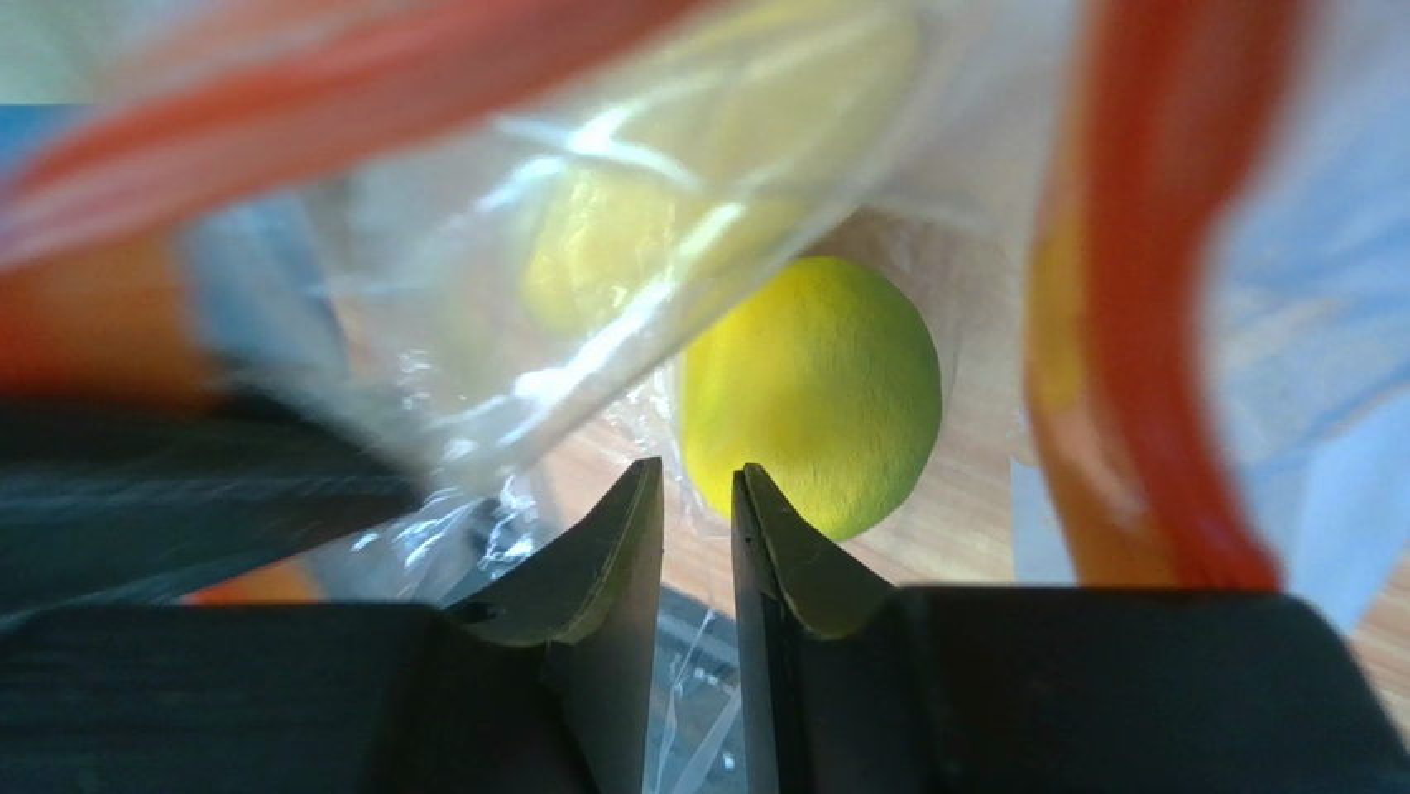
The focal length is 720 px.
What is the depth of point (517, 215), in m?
0.249
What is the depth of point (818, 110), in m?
0.198
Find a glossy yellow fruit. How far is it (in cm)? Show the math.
Pixel: (810, 389)
Edges: (685, 367), (939, 420)
Apparent span = √((939 - 685)² + (420 - 367)²) = 259 px
True span ≈ 7.3 cm
Depth = focal length · true span / apparent span = 720 · 7.3 / 259 = 20.3 cm
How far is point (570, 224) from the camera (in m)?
0.242
